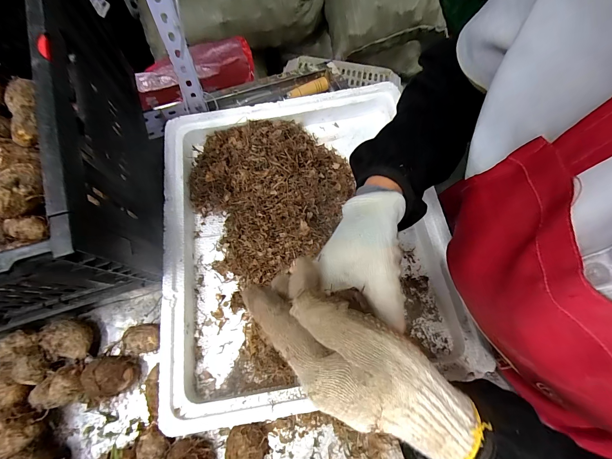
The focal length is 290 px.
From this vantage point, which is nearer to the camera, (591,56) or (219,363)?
(591,56)

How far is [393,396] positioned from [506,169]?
175 mm

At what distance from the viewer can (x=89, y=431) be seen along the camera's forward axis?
34.9 centimetres

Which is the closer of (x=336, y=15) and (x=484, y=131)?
(x=484, y=131)

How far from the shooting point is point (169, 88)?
0.724 metres

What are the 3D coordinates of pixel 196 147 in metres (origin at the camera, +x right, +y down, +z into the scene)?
(-0.179, -0.134, 0.473)

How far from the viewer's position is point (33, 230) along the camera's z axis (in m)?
0.336

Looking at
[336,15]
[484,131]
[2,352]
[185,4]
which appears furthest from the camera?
[336,15]

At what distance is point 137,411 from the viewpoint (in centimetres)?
36.0

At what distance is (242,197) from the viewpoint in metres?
0.423

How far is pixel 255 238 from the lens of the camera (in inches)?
15.59

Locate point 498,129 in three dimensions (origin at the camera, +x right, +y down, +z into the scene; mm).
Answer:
(151, -79, 227)

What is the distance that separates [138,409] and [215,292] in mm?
166

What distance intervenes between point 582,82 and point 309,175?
30.0 cm

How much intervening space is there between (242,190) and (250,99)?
0.233 metres

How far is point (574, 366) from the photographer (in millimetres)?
184

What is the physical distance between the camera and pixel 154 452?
1.034 feet

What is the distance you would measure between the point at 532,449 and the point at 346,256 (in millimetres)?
158

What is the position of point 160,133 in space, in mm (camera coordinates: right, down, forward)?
(-265, -174, 524)

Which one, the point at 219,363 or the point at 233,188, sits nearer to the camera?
the point at 219,363

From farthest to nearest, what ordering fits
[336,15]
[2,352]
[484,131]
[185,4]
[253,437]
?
[336,15], [185,4], [2,352], [253,437], [484,131]

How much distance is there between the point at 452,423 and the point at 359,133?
412mm

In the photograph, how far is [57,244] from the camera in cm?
21.5
